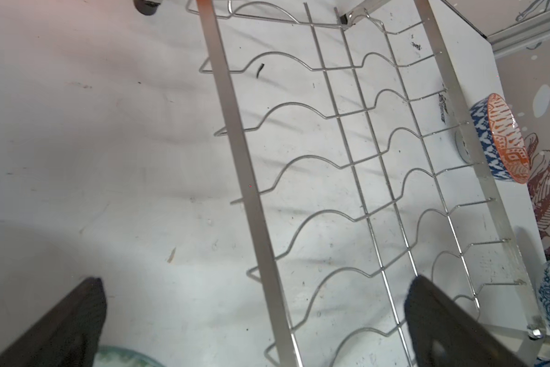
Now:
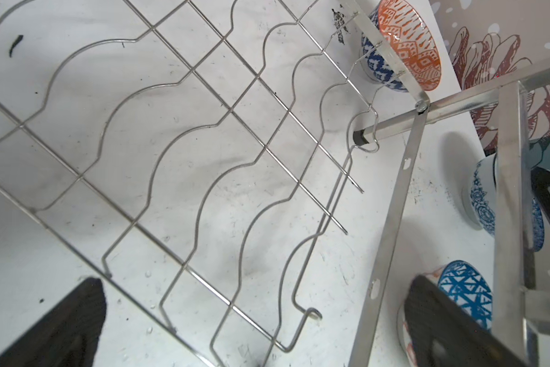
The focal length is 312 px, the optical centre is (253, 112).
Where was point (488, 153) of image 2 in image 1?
[549, 256]
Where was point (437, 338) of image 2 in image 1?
on the gripper
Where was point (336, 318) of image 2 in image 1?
hidden
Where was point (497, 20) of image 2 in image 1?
out of view
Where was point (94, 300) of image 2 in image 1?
on the gripper
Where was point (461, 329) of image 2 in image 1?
on the gripper
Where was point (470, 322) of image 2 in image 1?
on the gripper
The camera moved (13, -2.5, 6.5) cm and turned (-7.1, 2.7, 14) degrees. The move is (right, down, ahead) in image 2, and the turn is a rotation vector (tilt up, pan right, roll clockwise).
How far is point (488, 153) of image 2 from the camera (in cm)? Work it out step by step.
In image 1: (549, 256)
Lens distortion: small, but non-square pixels can throw off triangulation
Depth ≈ 56.7 cm
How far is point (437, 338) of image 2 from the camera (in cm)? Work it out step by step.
In image 1: it moves with the camera, so can't triangulate
Depth ≈ 7.8 cm
